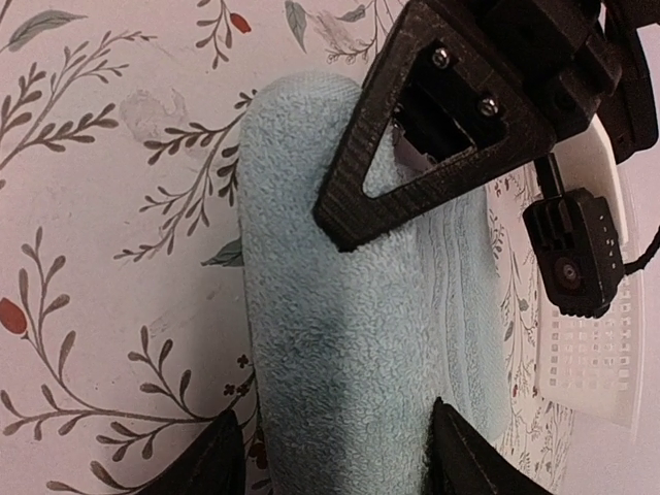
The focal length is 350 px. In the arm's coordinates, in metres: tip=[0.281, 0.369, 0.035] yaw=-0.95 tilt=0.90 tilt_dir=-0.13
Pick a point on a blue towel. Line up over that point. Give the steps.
Blue towel: pixel (382, 329)
Where the gripper would land: (336, 424)
Error right in the picture ~ 0.004 m
Error up in the picture ~ 0.029 m
Picture right, in the arm's axes = (cos(yaw), sin(yaw)) = (cos(-0.95), sin(-0.95)) = (0.582, -0.813)
Picture up, in the arm's axes = (-sin(yaw), cos(yaw)) = (0.813, 0.582)
Move = error right * picture right + error up * picture up = 0.004 * (0.582, -0.813) + 0.029 * (0.813, 0.582) = (0.026, 0.014) m
Goal = tip + move = (0.281, 0.369) + (0.026, 0.014) = (0.307, 0.383) m
Distance to move = sqrt(0.026**2 + 0.014**2) = 0.030 m
Already lined up (within 0.02 m)? 0.030 >= 0.02, so no
